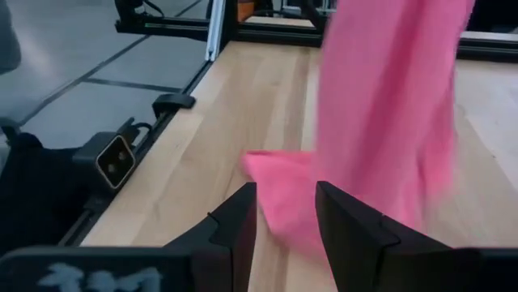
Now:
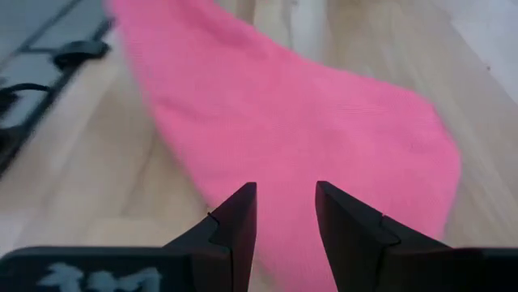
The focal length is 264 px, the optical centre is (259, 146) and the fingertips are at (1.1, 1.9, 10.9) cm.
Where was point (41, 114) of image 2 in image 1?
[148, 146]
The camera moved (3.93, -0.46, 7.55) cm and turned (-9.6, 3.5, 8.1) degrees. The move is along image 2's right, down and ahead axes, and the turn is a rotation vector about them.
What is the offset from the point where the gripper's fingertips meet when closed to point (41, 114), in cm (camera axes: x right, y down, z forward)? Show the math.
Match in image 1: (148, 146)
Lens distortion: small
Corrected for the turn = (148, 146) rotated by (9.6, -3.5, -8.1) degrees = (125, 118)
Parallax in x = 125 - 41 = 84 px
Pixels from centre = 125 - 259 = -134 px
Depth = (focal length * move right - pixels from centre * move ahead) / parallax = (264 * 3.93 - (-134) * 7.55) / 84 = (1037.52 - (-1011.7)) / 84 = 2049.22 / 84 = 24.4 cm
Right of the camera: about -20.4 cm
Down from the camera: about -3.0 cm
From the fingertips = (right, down, depth) - fingertips = (-20.4, -3.0, 24.4) - (1.1, 1.9, 10.9) = (-21.5, -4.9, 13.5) cm
Between the fingers? no
